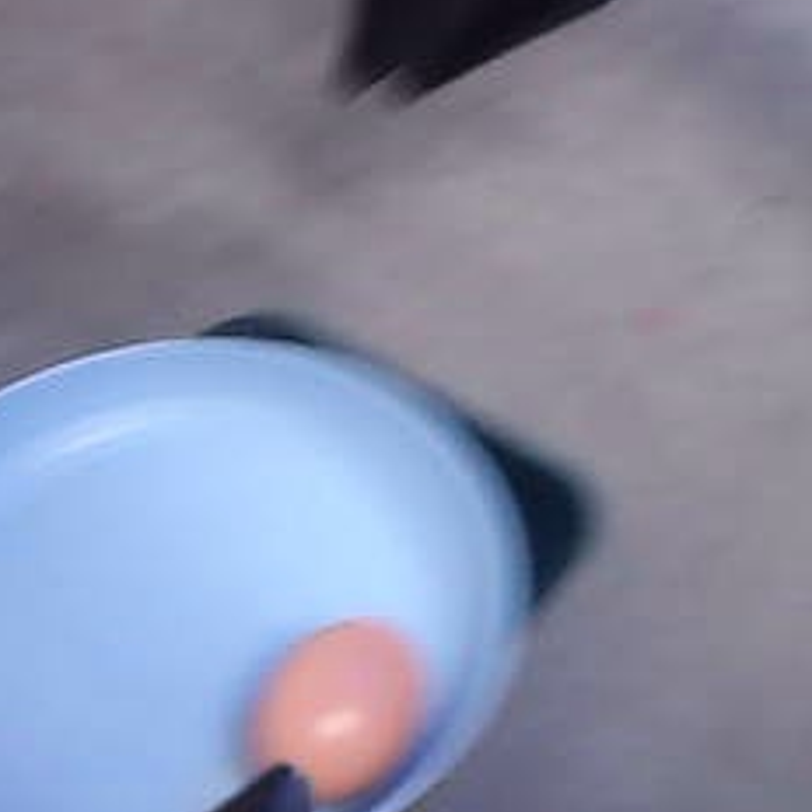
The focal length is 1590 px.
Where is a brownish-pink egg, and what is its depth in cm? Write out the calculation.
Pixel: (341, 701)
Opposite edges: (279, 668), (411, 747)
Apparent size = √((411 − 279)² + (747 − 668)²) = 154 px
Actual size ≈ 4.6 cm
Depth = focal length × actual size / apparent size = 1590 × 4.6 / 154 = 47.5 cm
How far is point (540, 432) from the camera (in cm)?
58.9
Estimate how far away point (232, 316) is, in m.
0.61
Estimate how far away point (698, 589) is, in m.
0.55
